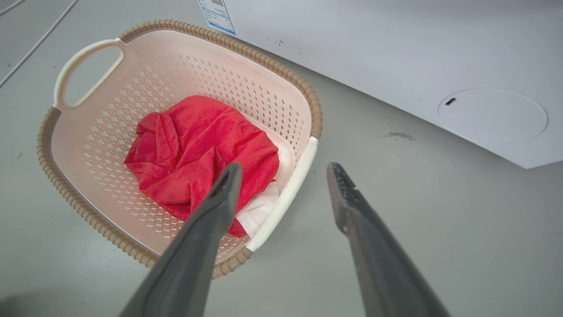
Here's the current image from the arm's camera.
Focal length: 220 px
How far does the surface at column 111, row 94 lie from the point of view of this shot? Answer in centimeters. It's about 30.8 centimeters away.
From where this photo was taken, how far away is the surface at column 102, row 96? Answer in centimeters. It's about 30.7 centimeters away.
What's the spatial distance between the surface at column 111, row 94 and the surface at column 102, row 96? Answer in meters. About 0.014 meters, straight-line.
